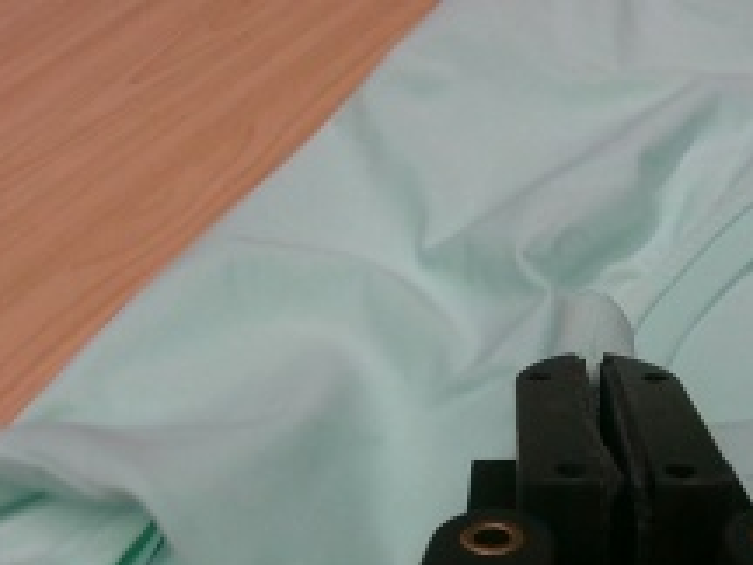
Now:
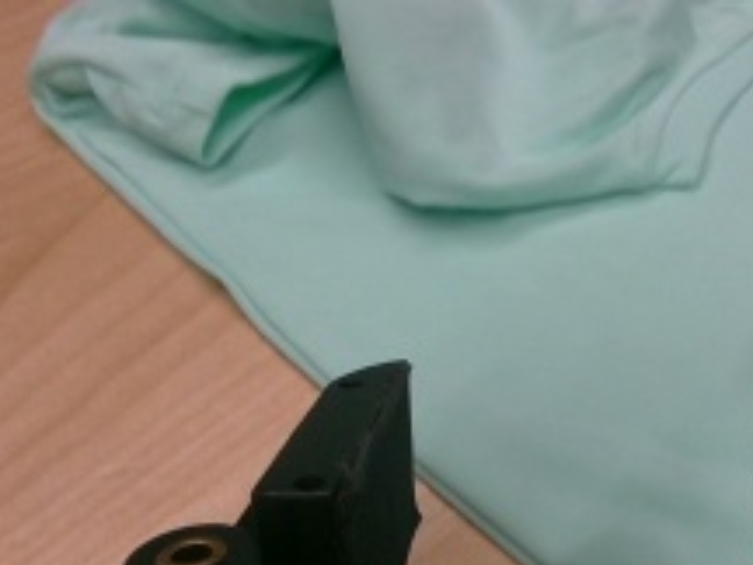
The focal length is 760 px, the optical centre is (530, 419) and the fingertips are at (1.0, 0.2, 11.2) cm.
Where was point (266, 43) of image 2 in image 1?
[107, 505]
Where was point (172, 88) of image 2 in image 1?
out of view
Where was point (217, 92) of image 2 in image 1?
out of view
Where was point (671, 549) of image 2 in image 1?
out of view
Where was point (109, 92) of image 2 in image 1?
out of view
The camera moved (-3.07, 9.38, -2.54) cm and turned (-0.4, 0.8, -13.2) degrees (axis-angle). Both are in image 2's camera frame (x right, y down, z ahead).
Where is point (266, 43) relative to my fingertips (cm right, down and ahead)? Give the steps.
Same point in image 1: (107, 505)
Lens distortion: small
Corrected for the turn = (107, 505) rotated by (0.4, -0.8, 13.2) degrees = (85, 400)
Disparity in y = 400 - 43 = 357 px
Pixels from centre = 400 - 419 = -19 px
Depth = (focal length * move down - pixels from centre * move ahead) / disparity = (760 * 9.38 - (-19) * (-2.54)) / 357 = (7128.8 - 48.26) / 357 = 7080.54 / 357 = 19.8 cm
Right of the camera = (x - centre x) * depth / focal length = (266 - 530) * 19.8 / 760 = -6.9 cm
Down from the camera = (y - centre y) * depth / focal length = (43 - 419) * 19.8 / 760 = -9.8 cm
Offset = (right, down, depth) - fingertips = (-6.9, -9.8, 19.8) - (1.0, 0.2, 11.2) = (-7.9, -10.0, 8.6) cm
Would the fingertips close on that exact spot? no
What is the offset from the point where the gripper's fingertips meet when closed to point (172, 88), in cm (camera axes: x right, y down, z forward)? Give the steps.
Same point in image 1: out of view, so can't triangulate
Depth by eye ≈ 18.0 cm
Right of the camera = (x - centre x) * depth / focal length = (172 - 530) * 18.0 / 760 = -8.5 cm
Down from the camera = (y - centre y) * depth / focal length = (88 - 419) * 18.0 / 760 = -7.8 cm
Offset = (right, down, depth) - fingertips = (-8.5, -7.8, 18.0) - (1.0, 0.2, 11.2) = (-9.5, -8.0, 6.8) cm
Would the fingertips close on that exact spot? no
